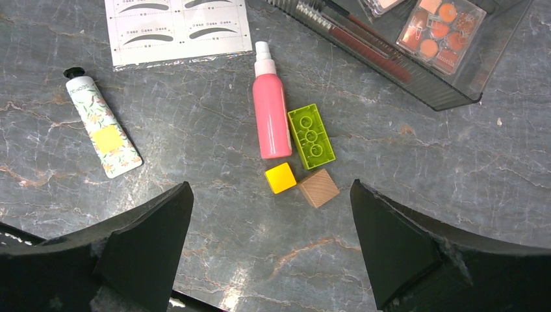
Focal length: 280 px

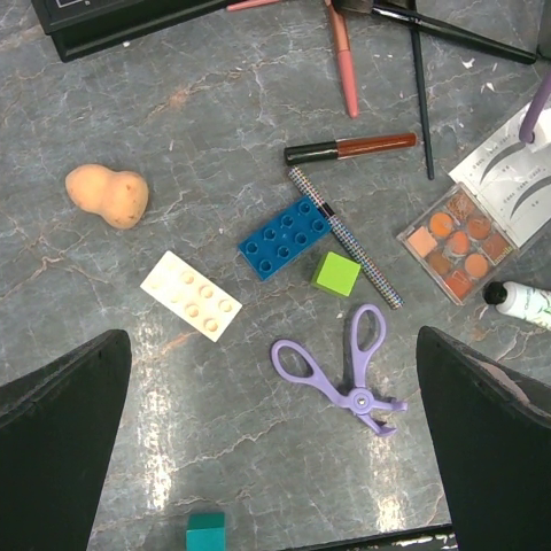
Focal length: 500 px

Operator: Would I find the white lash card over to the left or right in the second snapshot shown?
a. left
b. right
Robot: b
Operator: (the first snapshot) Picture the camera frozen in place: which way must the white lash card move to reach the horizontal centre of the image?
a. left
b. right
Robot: b
